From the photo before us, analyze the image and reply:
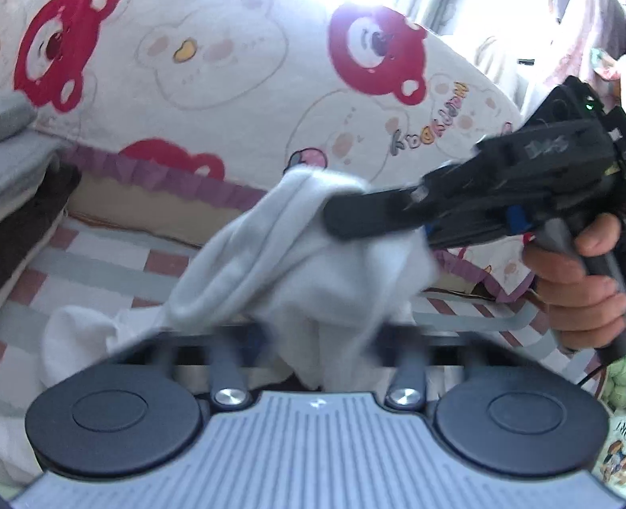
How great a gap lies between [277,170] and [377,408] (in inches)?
18.91

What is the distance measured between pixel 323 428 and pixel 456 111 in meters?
0.640

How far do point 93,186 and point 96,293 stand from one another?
0.227m

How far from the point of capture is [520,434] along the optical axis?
0.145 ft

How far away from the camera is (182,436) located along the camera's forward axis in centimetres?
5.0

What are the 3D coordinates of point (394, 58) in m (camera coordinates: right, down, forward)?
(0.150, -0.363, 0.448)

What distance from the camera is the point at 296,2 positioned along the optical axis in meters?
0.372

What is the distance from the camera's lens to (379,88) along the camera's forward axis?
468 mm

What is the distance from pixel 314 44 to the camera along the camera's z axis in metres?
0.412

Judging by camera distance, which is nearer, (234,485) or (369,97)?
(234,485)

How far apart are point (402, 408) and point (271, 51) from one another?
511 mm

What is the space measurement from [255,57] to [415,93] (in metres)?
0.306

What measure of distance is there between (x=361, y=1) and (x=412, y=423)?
1.997 feet

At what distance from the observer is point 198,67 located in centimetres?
38.6

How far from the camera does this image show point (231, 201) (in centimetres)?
50.7

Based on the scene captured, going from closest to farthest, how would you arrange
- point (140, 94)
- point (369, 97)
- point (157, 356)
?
point (157, 356)
point (140, 94)
point (369, 97)

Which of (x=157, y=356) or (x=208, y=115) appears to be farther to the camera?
(x=208, y=115)

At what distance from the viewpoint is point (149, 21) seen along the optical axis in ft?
1.063

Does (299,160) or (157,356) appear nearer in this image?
(157,356)

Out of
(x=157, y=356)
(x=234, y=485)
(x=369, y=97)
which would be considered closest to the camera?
(x=234, y=485)

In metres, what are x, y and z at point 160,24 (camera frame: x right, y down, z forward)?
(-0.260, -0.382, 0.333)

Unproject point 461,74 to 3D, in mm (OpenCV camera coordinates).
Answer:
(312, -377, 482)

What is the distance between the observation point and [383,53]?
441 mm
